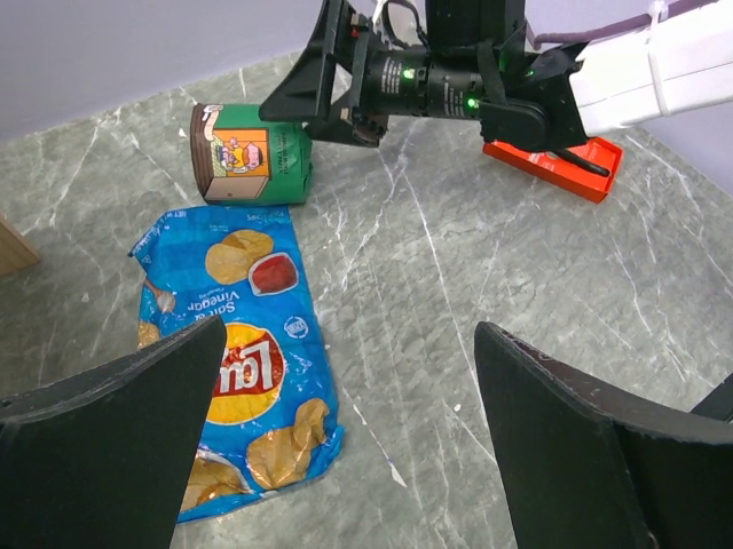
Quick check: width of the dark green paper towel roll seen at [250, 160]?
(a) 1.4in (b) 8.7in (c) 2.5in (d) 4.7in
d
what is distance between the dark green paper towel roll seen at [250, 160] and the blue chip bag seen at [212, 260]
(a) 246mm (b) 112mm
b
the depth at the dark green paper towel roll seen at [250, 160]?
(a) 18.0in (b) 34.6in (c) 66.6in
a
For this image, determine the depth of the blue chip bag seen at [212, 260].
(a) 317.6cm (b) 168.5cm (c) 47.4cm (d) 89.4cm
c
